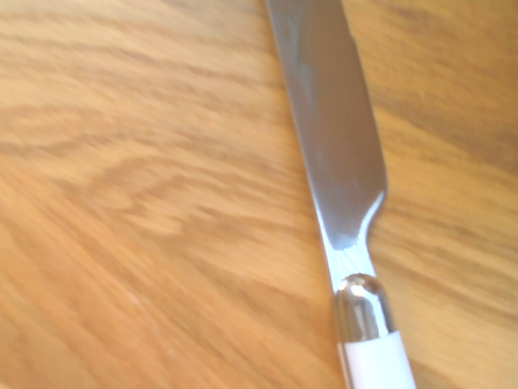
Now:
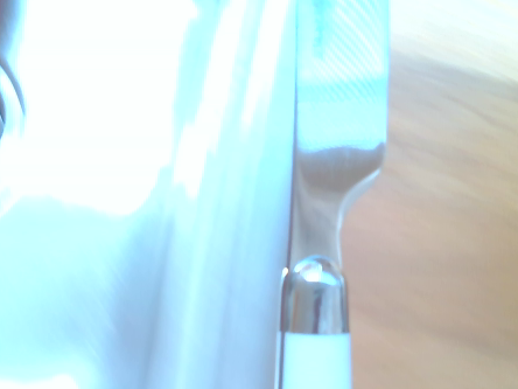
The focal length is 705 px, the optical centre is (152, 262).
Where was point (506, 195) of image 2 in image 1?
out of view
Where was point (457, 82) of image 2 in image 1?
out of view
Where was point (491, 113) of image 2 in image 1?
out of view
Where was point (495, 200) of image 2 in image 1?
out of view
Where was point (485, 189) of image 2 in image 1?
out of view
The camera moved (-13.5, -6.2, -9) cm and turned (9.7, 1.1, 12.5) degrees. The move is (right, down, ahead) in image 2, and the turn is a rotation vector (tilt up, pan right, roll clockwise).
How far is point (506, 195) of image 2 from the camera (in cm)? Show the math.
In image 1: out of view, so can't triangulate
Depth ≈ 24.7 cm
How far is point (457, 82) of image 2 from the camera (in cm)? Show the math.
In image 1: out of view, so can't triangulate
Depth ≈ 25.1 cm
